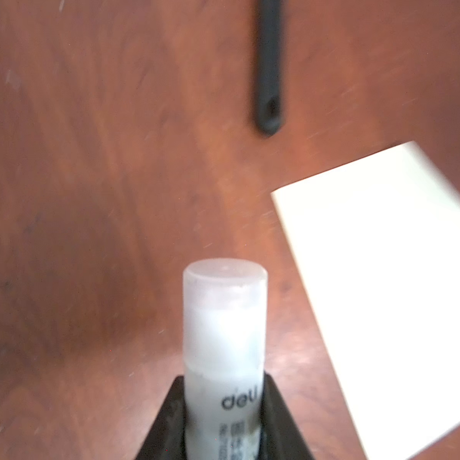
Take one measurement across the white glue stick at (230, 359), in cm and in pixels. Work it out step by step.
Physical span ≈ 2.2 cm
Edge pixels: (183, 359), (263, 359)
Span in the image = 263 - 183 = 80 px
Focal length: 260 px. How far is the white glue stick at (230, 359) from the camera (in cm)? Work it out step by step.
Distance = focal length * physical span / span in the image = 260 * 2.2 / 80 = 7.2 cm
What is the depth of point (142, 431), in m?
0.166
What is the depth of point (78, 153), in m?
0.173
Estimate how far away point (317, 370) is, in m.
0.194
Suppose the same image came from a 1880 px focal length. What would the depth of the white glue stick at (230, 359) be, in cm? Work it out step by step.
Distance = focal length * physical span / span in the image = 1880 * 2.2 / 80 = 51.7 cm
